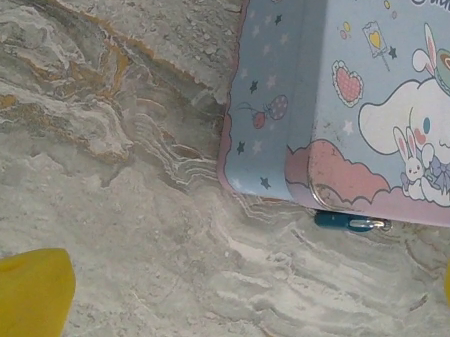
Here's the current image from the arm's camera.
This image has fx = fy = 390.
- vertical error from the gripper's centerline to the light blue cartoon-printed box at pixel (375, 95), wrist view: Up by 0.4 in
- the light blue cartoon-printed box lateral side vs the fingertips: Right
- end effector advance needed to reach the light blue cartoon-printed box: 3.5 in
